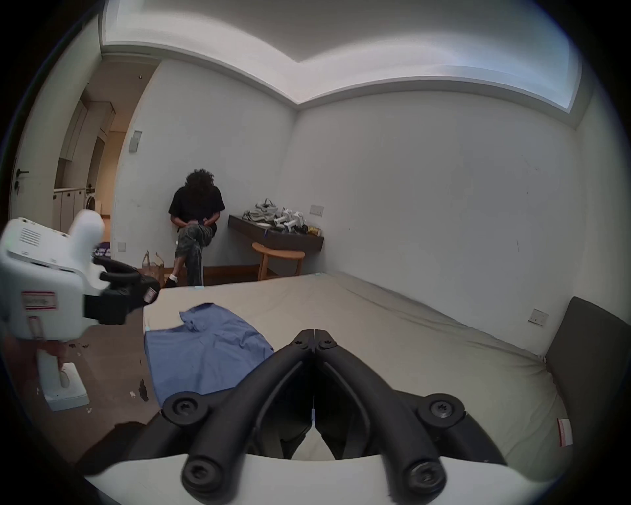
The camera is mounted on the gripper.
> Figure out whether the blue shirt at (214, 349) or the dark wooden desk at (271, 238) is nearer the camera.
the blue shirt
